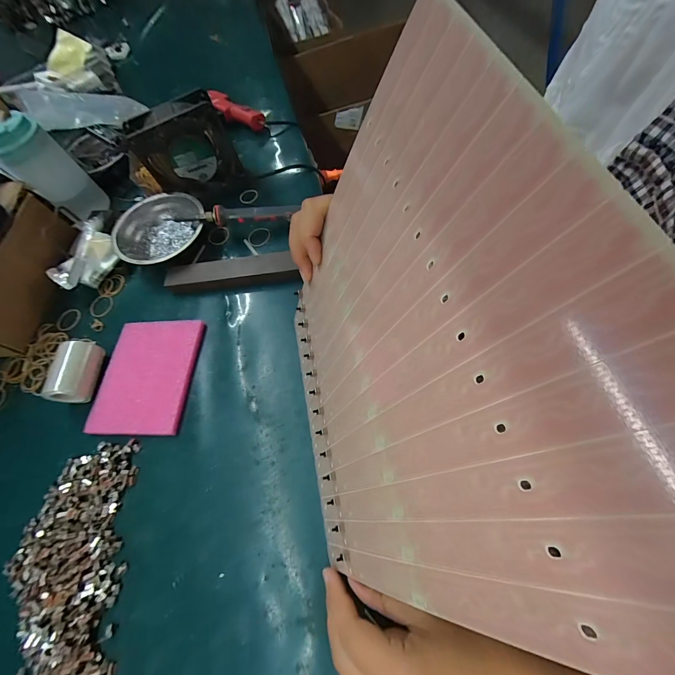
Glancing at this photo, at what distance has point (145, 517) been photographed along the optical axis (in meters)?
0.303

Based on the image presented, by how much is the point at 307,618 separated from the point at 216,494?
130 mm

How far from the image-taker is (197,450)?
32.3 cm

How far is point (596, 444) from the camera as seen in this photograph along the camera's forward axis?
1.776 feet

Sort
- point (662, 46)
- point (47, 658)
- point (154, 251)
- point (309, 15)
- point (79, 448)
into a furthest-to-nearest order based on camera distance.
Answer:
1. point (309, 15)
2. point (154, 251)
3. point (79, 448)
4. point (47, 658)
5. point (662, 46)

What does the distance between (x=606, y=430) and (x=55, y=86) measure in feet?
4.217

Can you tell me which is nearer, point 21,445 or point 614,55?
point 614,55

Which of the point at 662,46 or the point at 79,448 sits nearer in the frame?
the point at 662,46

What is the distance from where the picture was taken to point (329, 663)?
0.236 m

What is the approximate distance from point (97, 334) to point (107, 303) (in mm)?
51

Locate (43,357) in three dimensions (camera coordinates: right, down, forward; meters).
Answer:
(-0.392, 0.027, 0.413)

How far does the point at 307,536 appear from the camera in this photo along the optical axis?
0.276 m

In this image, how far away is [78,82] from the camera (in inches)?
27.10

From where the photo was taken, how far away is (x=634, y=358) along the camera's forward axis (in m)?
0.534

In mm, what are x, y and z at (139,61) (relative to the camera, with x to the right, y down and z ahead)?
(-535, -748, 840)

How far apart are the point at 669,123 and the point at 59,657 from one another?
1.832 ft

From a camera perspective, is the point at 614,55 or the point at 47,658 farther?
the point at 47,658

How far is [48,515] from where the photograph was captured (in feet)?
1.022

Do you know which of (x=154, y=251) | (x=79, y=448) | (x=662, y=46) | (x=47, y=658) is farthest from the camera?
(x=154, y=251)

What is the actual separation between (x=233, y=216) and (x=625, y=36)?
39.3 cm

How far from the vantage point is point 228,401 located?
342mm

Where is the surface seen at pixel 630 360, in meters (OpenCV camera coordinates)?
(0.510, 0.040, 0.540)

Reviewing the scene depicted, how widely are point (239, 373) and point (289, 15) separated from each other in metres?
1.694
